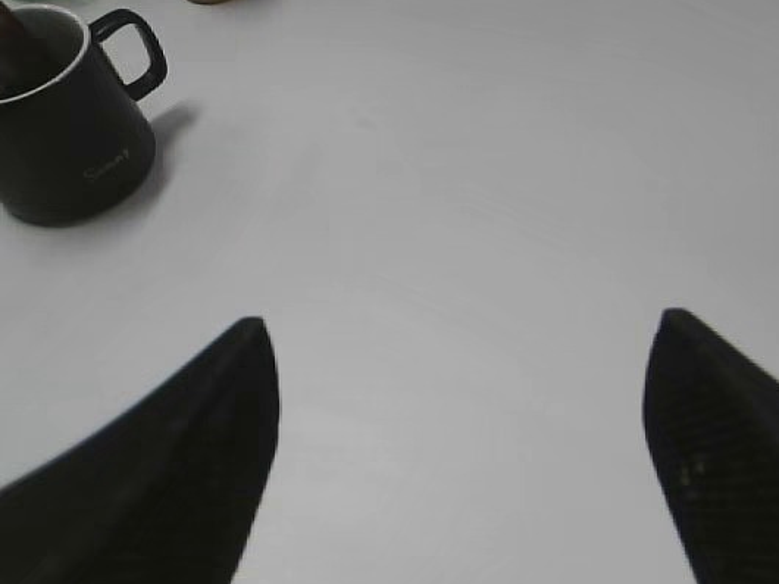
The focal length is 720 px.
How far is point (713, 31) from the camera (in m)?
0.51
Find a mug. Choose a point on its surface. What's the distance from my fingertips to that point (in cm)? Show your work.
Where the fingertips would meet: at (466, 374), depth ≈ 12.1 cm
Mug: at (77, 136), depth ≈ 37.0 cm
Ahead = object depth − fingertip depth = 37.0 − 12.1 = 24.9 cm
Right of the fingertips ≈ -20.0 cm
Down from the fingertips ≈ -7.0 cm
Distance = √(ahead² + right² + down²) = √(24.9² + (-20.0)² + (-7.0)²) = 32.7 cm
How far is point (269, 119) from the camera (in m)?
0.46
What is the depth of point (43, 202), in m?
0.39
